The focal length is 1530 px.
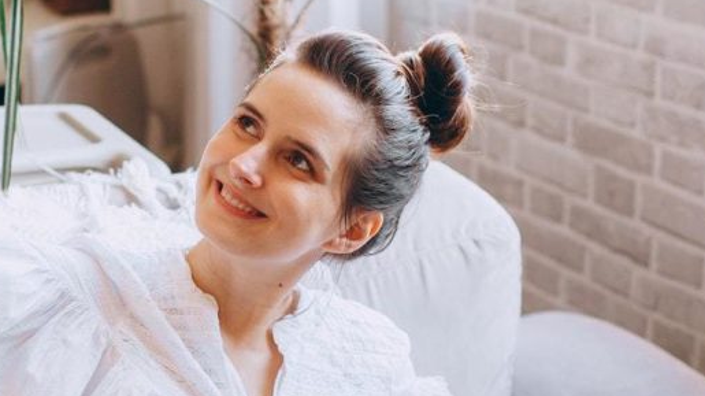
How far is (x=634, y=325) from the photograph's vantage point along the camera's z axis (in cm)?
286

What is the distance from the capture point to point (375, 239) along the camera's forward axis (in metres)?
1.74

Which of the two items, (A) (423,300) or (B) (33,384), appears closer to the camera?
(B) (33,384)

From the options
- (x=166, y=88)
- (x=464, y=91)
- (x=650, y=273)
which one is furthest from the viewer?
(x=166, y=88)

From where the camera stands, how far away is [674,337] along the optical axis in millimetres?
2773

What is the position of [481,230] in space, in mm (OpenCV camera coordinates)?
(186, 48, 2234)

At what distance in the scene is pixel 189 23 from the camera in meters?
3.59

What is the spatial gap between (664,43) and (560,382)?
684 mm

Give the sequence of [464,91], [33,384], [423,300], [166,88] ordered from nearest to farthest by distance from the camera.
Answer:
[33,384], [464,91], [423,300], [166,88]

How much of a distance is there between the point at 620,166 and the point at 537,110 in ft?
0.82

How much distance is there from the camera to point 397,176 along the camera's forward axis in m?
1.68

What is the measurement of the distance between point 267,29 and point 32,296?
1436 mm

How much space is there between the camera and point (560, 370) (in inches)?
92.1

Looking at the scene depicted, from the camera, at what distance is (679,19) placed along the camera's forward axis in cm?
263

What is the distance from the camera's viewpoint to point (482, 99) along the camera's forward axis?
309 cm

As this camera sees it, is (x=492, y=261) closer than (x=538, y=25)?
Yes

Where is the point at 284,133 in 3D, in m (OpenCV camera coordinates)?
(-0.07, -0.07, 1.59)

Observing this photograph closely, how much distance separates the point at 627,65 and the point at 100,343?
57.9 inches

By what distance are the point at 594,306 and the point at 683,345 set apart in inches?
9.6

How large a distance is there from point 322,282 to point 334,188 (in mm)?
345

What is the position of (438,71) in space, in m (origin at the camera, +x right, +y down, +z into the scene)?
(0.10, -0.14, 1.72)

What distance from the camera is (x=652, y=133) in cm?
273

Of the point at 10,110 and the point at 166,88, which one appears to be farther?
the point at 166,88
